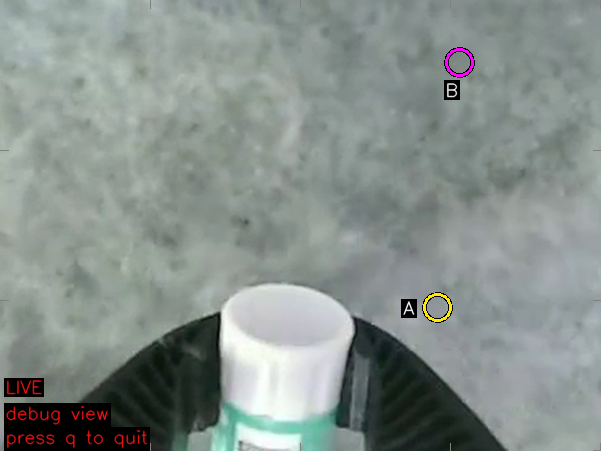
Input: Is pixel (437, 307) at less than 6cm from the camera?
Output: No
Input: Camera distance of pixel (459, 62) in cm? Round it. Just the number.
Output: 12
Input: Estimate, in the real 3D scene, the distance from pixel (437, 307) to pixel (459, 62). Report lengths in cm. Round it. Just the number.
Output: 5
